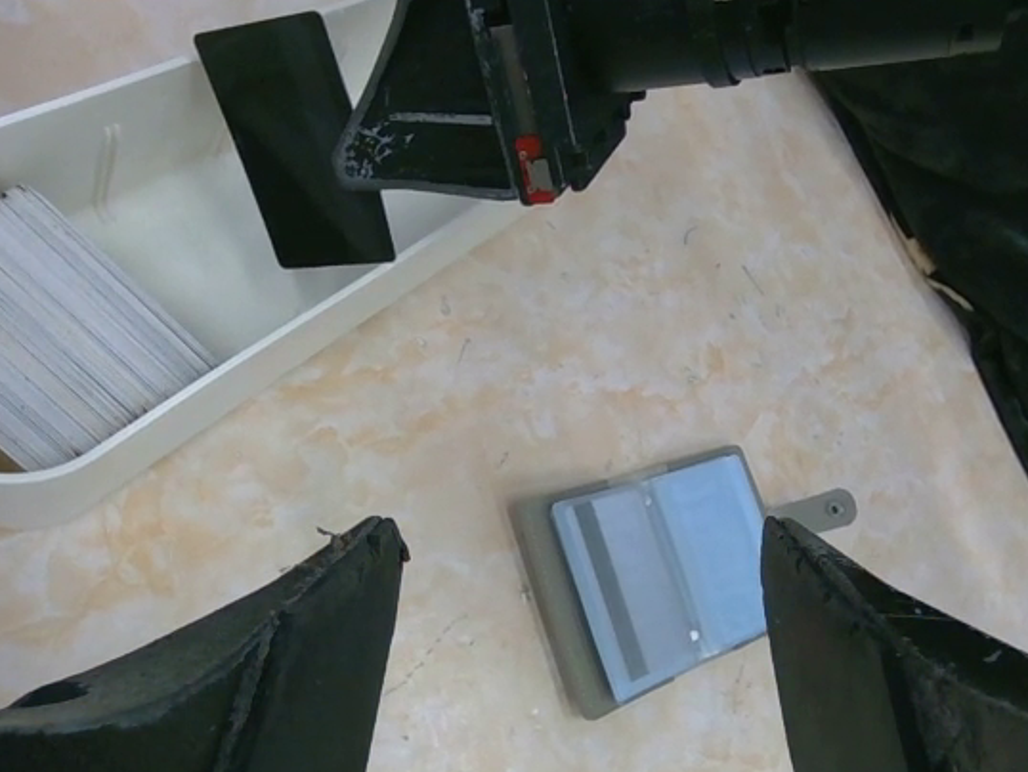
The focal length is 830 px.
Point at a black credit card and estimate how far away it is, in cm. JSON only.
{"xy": [293, 140], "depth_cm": 28.6}
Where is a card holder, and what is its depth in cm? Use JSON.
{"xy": [658, 572], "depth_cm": 41.4}
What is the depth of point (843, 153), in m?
0.654
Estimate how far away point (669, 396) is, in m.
0.471
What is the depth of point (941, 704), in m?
0.076
